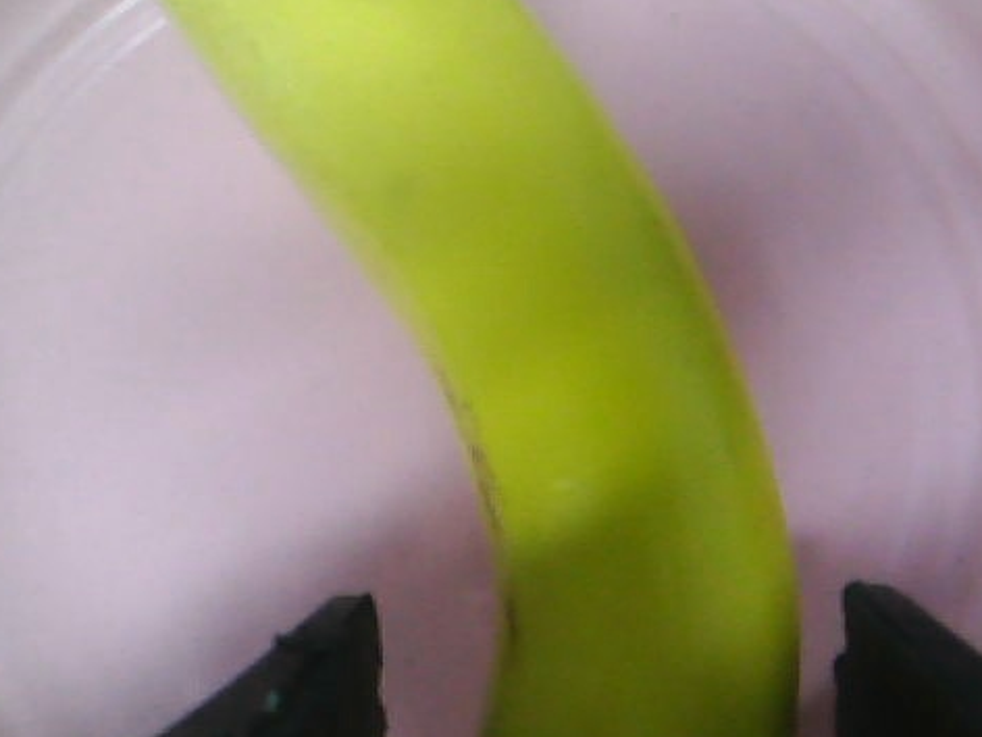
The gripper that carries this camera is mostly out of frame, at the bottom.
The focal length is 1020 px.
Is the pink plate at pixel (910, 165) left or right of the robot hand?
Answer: right
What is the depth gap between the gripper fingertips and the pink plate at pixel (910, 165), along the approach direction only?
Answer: 5.7 cm
